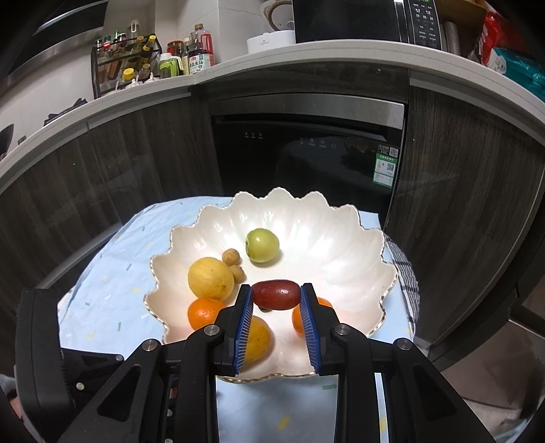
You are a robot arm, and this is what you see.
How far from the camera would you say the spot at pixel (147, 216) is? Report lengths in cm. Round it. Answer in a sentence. The camera is 43 centimeters from the spot at pixel (147, 216).
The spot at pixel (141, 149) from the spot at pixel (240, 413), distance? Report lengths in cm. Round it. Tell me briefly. Close to 68 centimeters.
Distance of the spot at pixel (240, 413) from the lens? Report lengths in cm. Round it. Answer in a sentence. Its depth is about 15 centimeters.
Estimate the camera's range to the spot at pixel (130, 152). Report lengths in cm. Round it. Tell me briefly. Estimated at 49 centimeters.
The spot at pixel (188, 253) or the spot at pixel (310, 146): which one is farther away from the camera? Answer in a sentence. The spot at pixel (310, 146) is further.
